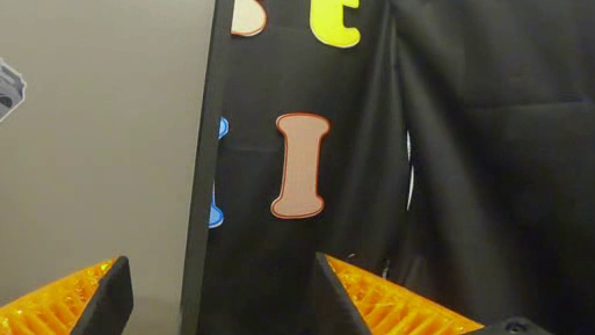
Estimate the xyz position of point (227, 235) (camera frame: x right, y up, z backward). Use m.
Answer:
(-0.165, -0.195, -0.891)

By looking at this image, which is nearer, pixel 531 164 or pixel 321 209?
pixel 531 164

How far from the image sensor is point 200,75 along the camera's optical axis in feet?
0.924

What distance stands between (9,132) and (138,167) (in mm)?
104

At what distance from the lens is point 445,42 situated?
3.015 ft

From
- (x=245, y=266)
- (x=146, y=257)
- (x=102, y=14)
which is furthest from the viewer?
(x=245, y=266)

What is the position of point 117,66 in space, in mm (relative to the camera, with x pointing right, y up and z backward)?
(-133, 83, -241)

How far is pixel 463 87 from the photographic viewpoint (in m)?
0.875

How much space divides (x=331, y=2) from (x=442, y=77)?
1.345 feet

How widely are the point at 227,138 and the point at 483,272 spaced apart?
736 mm

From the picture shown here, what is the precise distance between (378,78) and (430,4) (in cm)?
30.7

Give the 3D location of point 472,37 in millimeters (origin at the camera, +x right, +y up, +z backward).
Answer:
(476, 355, -842)

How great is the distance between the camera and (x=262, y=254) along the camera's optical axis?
37.17 inches

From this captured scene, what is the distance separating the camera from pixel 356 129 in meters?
1.043

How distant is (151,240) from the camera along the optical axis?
0.280 meters

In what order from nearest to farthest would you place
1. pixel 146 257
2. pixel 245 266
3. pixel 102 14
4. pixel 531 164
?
pixel 102 14 → pixel 146 257 → pixel 531 164 → pixel 245 266

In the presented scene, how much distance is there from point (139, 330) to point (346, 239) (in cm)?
81.6

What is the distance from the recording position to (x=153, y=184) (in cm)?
27.5

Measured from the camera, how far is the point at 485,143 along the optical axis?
0.824 m

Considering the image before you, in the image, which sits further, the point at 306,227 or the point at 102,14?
the point at 306,227

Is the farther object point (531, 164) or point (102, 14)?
point (531, 164)

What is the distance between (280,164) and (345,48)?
0.427 metres

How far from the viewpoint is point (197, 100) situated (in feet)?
0.930
